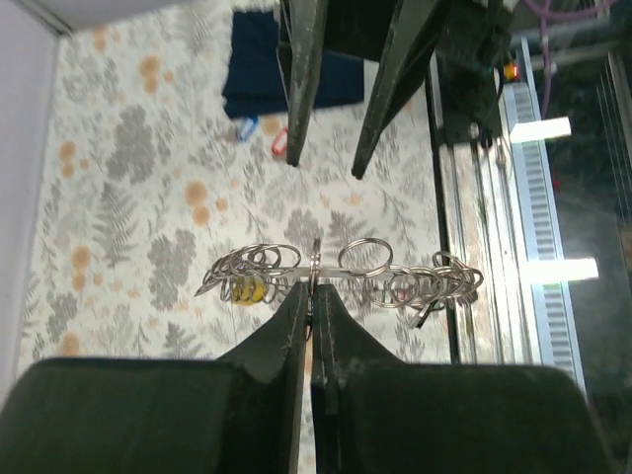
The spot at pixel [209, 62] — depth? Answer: About 0.660 m.
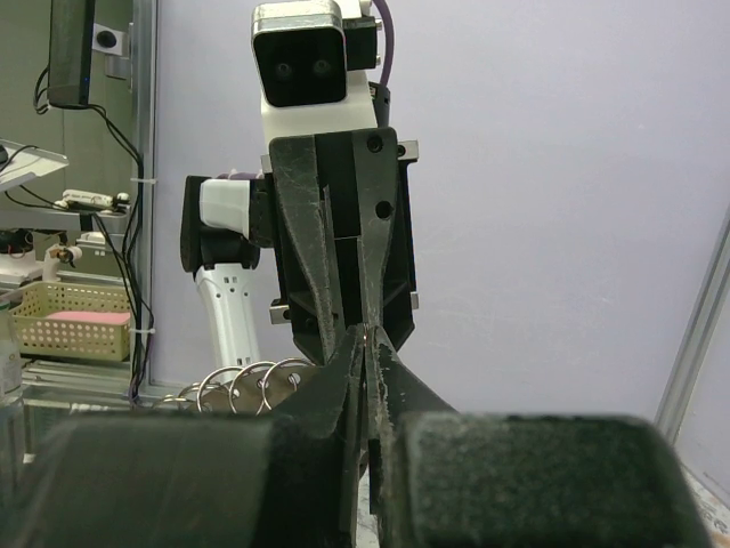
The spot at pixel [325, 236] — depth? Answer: About 0.196 m.
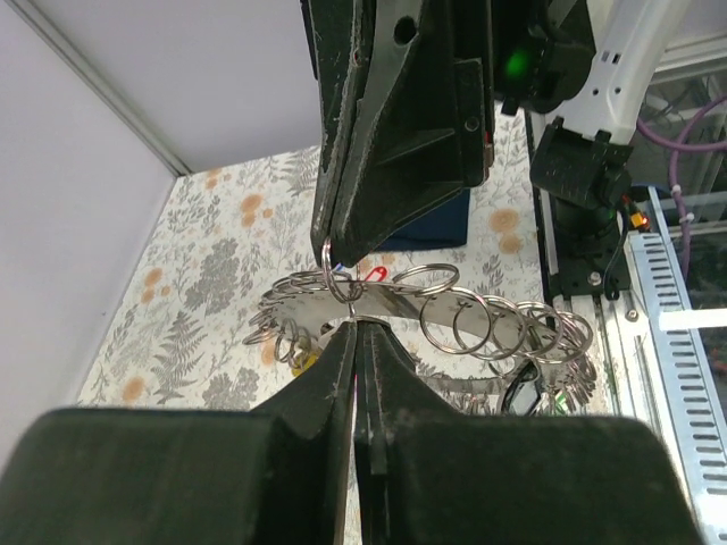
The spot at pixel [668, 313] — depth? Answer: About 0.448 m.
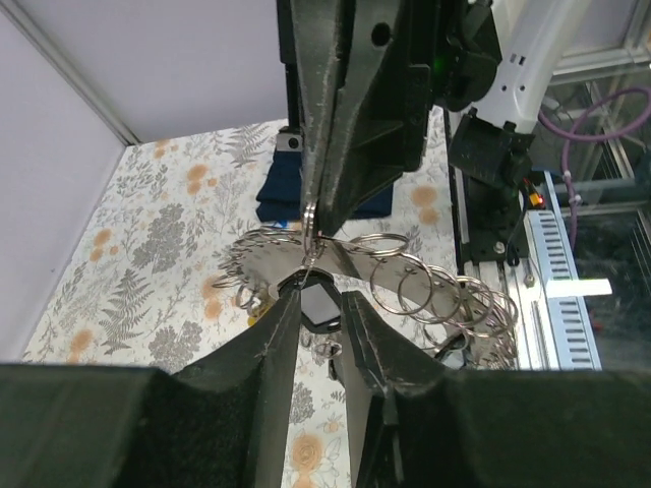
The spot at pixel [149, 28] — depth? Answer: About 0.715 m.
